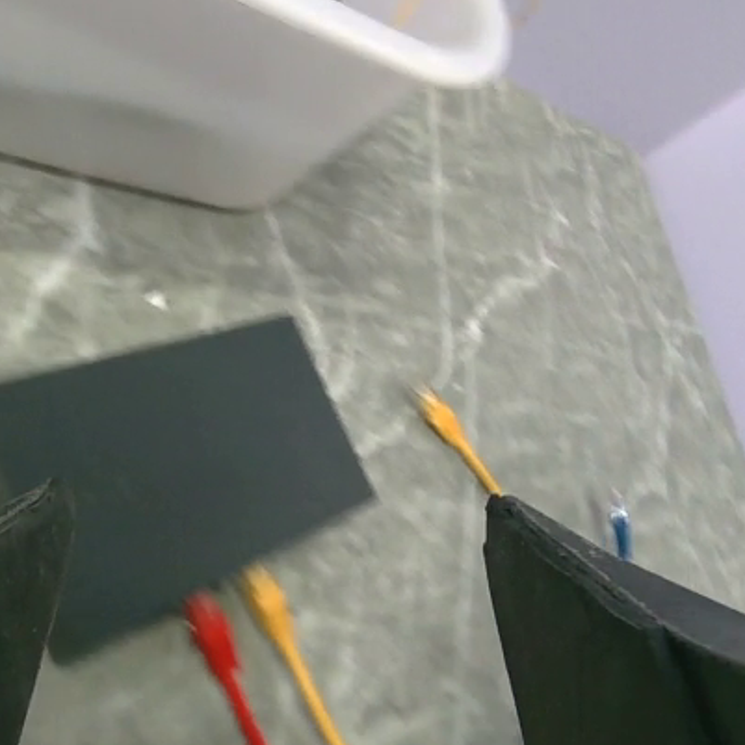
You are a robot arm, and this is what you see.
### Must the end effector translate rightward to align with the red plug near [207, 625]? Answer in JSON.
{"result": false}

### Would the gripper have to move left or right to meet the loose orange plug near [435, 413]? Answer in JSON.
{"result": "right"}

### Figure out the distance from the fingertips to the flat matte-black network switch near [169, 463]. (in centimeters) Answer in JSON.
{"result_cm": 14.4}

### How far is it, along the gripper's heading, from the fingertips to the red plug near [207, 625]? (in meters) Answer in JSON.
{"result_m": 0.036}

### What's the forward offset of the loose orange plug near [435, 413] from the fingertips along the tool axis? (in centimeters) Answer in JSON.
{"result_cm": 18.8}

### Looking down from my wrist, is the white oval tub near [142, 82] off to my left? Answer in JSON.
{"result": true}

